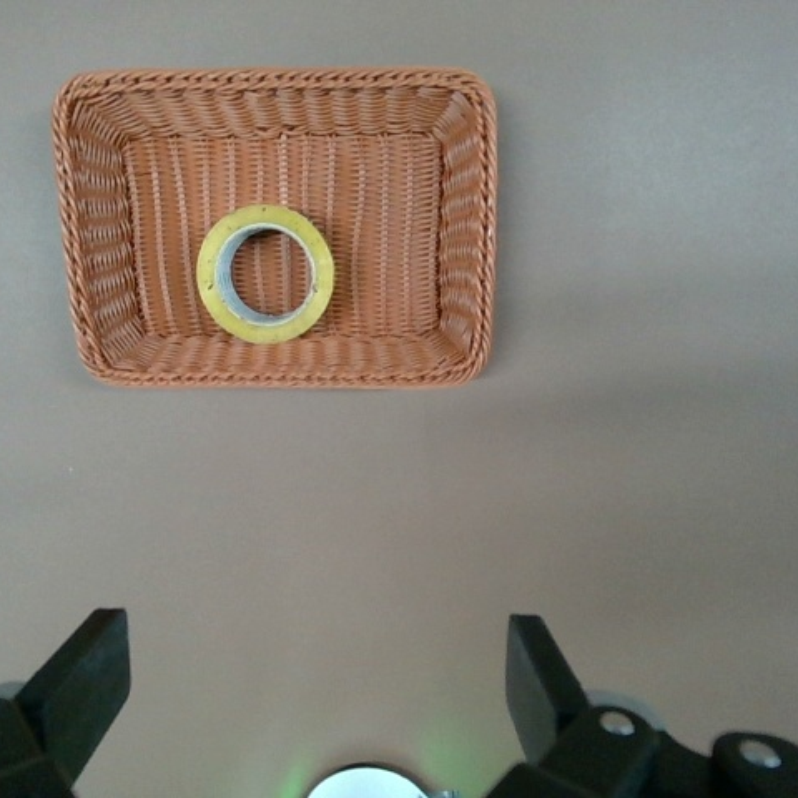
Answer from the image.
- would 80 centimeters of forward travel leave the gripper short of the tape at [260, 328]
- Nope
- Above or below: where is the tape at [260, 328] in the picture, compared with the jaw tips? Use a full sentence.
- In the picture, the tape at [260, 328] is above the jaw tips.
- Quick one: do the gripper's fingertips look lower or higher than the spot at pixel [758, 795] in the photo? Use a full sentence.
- In the photo, the gripper's fingertips appear higher than the spot at pixel [758, 795].
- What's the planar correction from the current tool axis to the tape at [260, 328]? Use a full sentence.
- Aligning the claw with the tape at [260, 328] in the tool frame takes 7.3 centimeters left and 9.4 centimeters up.
